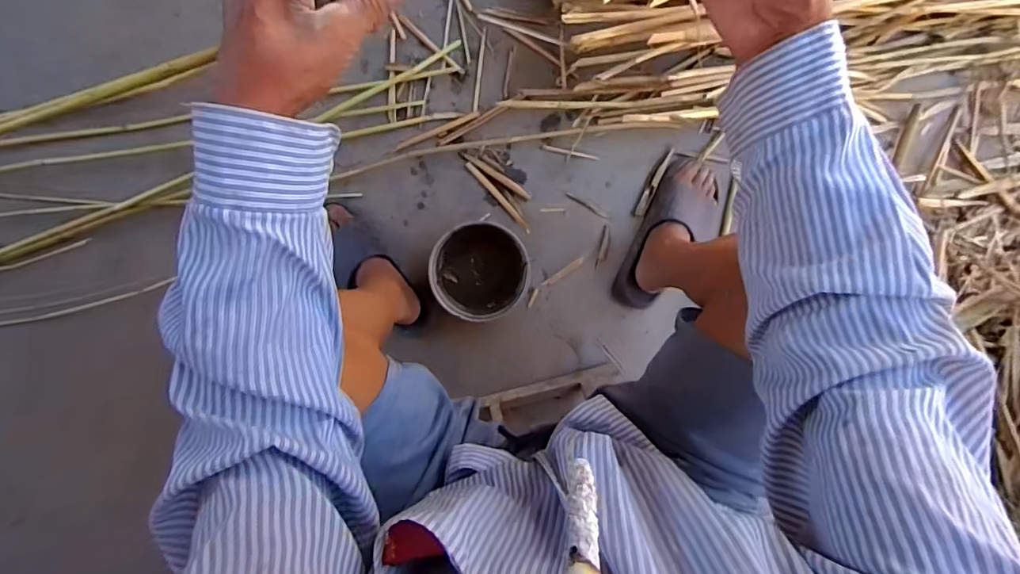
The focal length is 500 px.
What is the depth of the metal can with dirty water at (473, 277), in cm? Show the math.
Opposite edges: (428, 271), (530, 271)
Real size ≈ 17.3 cm
Size in the image = 530 − 428 = 102 px
Depth = focal length × real size / size in the image = 500 × 17.3 / 102 = 84.8 cm
